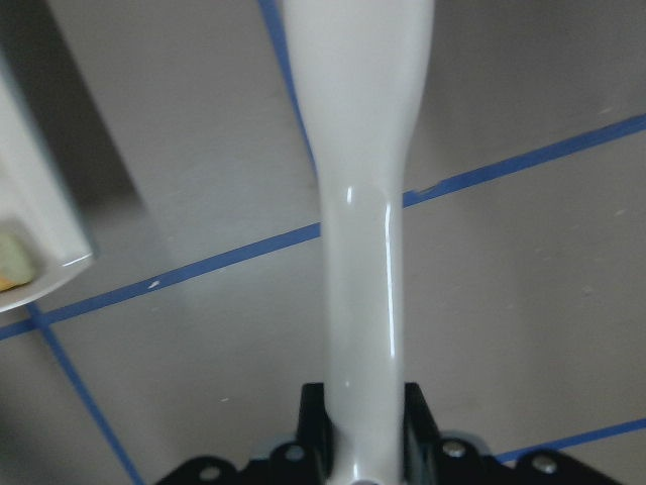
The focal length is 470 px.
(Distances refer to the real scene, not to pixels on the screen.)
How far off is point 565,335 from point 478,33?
0.221 meters

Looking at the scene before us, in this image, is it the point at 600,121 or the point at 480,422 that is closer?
the point at 600,121

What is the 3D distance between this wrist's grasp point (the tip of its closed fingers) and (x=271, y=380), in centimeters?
21.9

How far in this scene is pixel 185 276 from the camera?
13.29 inches

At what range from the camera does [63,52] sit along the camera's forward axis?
0.939 ft

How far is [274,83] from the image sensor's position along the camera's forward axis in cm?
28.8

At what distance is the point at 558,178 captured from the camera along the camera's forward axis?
0.303 m

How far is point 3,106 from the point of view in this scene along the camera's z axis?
0.962 feet

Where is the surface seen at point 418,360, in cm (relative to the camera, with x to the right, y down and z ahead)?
(7.1, 8.8, 35.6)

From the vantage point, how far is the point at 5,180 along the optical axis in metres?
0.312

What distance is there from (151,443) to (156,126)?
26.3 cm

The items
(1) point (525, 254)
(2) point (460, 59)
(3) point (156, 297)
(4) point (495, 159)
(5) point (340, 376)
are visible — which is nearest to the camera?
(5) point (340, 376)

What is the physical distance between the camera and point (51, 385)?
0.376m

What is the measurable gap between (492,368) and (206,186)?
0.249m

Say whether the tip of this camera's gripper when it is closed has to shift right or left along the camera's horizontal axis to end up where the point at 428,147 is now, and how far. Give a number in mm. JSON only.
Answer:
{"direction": "right", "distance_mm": 54}

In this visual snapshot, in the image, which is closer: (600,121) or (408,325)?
(600,121)

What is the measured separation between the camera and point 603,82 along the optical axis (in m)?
0.281

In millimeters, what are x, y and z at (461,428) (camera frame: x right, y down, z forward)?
(111, 149, 377)

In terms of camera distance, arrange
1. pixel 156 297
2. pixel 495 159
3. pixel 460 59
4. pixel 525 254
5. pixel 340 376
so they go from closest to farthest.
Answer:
pixel 340 376
pixel 460 59
pixel 495 159
pixel 525 254
pixel 156 297

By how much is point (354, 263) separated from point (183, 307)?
0.823ft

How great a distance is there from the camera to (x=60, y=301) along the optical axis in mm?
349

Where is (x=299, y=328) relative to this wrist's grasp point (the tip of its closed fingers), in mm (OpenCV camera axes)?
(-31, 5, 189)

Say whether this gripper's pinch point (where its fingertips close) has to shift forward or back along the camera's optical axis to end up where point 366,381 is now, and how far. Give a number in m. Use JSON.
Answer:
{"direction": "back", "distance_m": 0.031}

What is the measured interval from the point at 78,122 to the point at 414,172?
220 millimetres

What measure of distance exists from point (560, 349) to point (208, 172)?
0.934 ft

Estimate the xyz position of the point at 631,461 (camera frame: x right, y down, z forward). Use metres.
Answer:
(0.254, 0.179, 0.384)

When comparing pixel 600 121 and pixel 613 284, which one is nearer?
pixel 600 121
